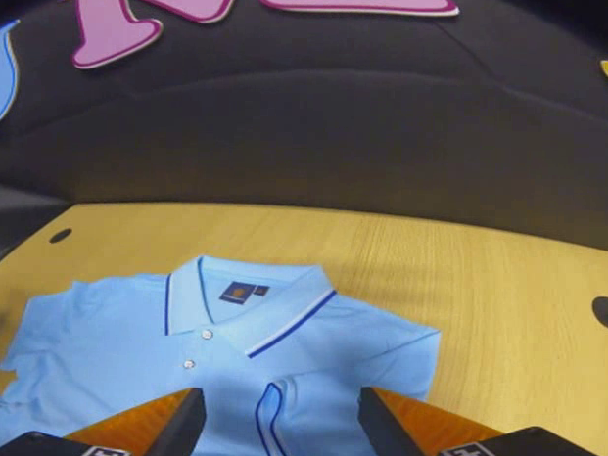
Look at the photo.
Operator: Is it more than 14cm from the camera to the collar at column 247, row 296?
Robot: Yep
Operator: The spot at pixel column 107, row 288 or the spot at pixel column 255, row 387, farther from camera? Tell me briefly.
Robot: the spot at pixel column 107, row 288
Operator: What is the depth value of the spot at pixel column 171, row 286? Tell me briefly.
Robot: Somewhere near 30.4cm.
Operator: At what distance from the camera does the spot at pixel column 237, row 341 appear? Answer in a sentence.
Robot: The spot at pixel column 237, row 341 sits about 24.2cm away.
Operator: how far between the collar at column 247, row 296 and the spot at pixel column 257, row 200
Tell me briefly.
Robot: Approximately 18.4cm.
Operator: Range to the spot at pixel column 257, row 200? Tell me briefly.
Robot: Estimated at 42.3cm.
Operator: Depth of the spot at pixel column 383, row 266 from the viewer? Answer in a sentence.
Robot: The spot at pixel column 383, row 266 sits about 31.9cm away.
